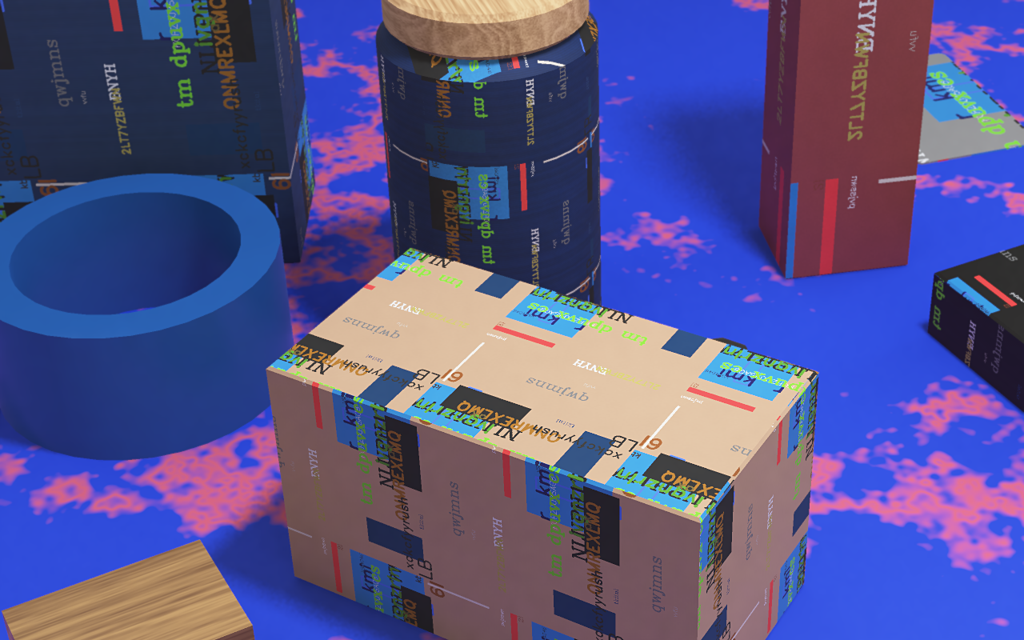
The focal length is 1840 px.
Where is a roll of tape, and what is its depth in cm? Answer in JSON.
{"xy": [146, 356], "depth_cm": 57.4}
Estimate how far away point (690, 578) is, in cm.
45.6
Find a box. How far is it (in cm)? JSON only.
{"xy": [541, 464], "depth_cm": 46.4}
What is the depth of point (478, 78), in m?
0.555
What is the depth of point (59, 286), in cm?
64.4
